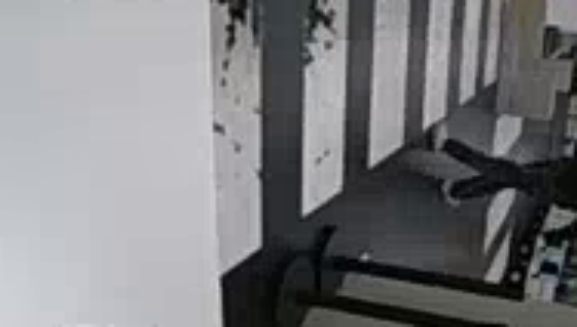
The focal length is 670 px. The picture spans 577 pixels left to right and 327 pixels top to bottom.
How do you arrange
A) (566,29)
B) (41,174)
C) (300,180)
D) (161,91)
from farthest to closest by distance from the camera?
(566,29)
(300,180)
(161,91)
(41,174)

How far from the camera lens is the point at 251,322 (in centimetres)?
249.8

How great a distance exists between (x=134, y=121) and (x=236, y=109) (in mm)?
1601

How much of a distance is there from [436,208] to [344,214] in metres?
1.875

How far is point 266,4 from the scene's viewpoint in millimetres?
2283

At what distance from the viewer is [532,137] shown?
33.105 ft

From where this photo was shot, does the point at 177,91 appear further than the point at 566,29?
No

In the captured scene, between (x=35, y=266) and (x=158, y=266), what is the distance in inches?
5.81

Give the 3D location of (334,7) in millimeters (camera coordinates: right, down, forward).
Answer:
(198, -640, 2746)

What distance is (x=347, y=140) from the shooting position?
3086mm

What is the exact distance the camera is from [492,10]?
562.6 cm

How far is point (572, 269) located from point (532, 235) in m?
1.177

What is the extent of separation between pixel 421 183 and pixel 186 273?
374.3 cm

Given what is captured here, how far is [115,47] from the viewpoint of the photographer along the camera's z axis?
580 millimetres

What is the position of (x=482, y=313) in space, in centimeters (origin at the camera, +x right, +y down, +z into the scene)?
(91.1, 70.2, 303.2)

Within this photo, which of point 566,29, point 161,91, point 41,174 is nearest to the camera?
point 41,174

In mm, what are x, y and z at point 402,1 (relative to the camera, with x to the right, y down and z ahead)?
(610, -860, 3490)

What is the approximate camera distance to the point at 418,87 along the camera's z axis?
3.980m

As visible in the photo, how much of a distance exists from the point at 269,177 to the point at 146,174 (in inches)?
72.28

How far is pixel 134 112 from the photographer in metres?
0.611

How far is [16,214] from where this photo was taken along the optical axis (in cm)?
51.8
